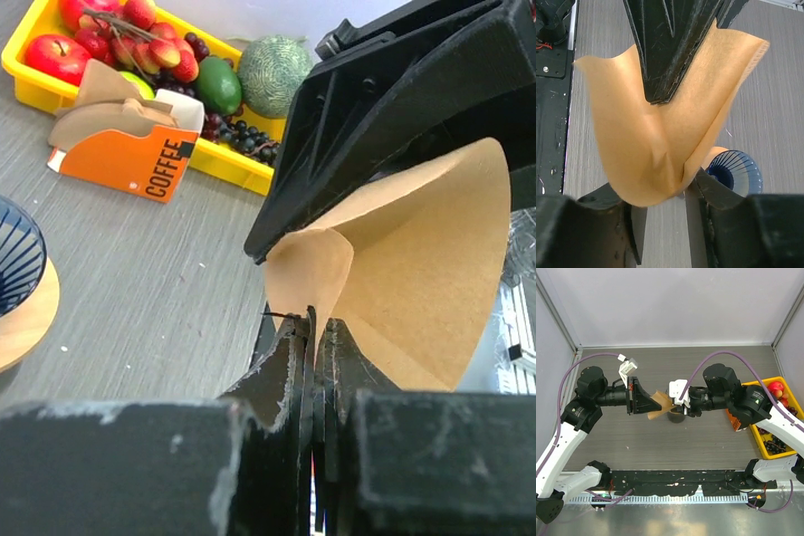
From where the picture was taken, the box at column 123, row 156 is about 496 millimeters away.
The left-right offset of the box at column 123, row 156 with respect to the end effector is 224 millimeters left.
The coffee filter at column 414, row 257 sits 41 millimeters from the gripper's fingertips.
